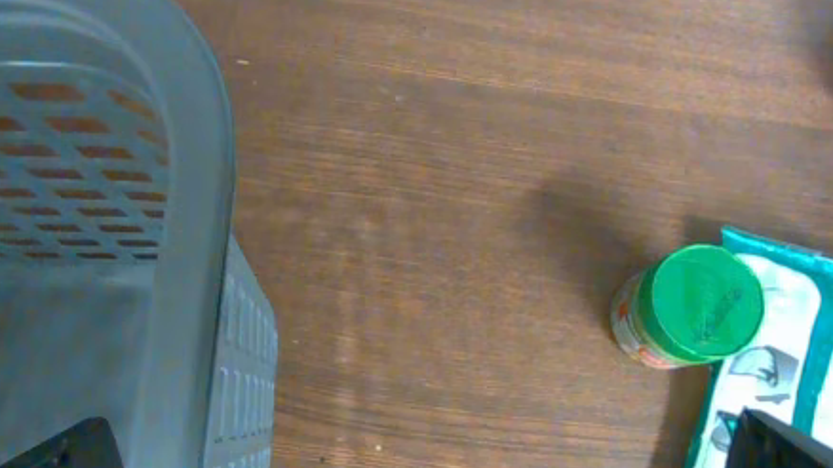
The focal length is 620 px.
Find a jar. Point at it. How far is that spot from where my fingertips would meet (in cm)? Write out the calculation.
Where the fingertips would meet: pixel (421, 450), depth ≈ 9.5 cm
Jar: pixel (685, 305), depth ≈ 35.5 cm
Ahead = object depth - fingertip depth = 35.5 - 9.5 = 26.0 cm
Right of the fingertips ≈ 14.9 cm
Down from the fingertips ≈ 0.9 cm
Distance = √(ahead² + right² + down²) = √(26.0² + 14.9² + 0.9²) = 30.0 cm
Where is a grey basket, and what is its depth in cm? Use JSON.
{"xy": [42, 299], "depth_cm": 41.4}
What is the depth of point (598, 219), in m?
0.46
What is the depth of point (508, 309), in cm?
43.6
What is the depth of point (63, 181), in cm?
28.9
